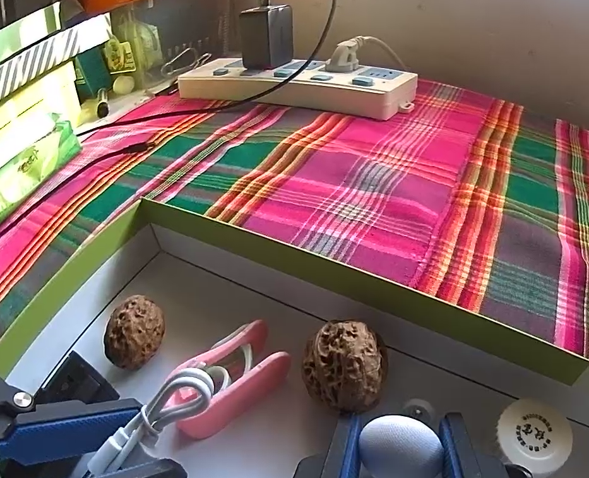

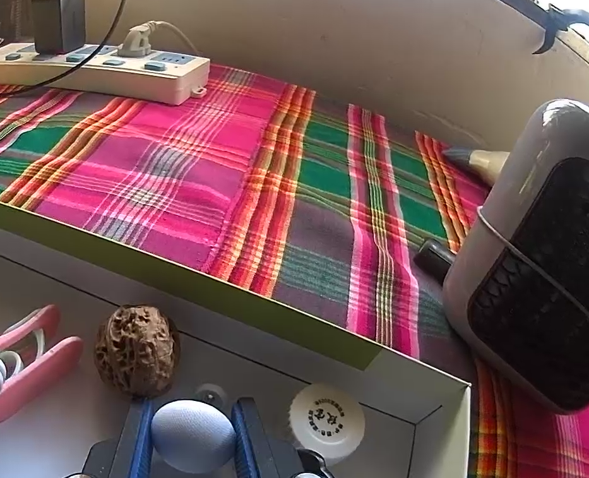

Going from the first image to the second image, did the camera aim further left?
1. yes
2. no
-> 2
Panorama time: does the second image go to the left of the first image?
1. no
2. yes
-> 1
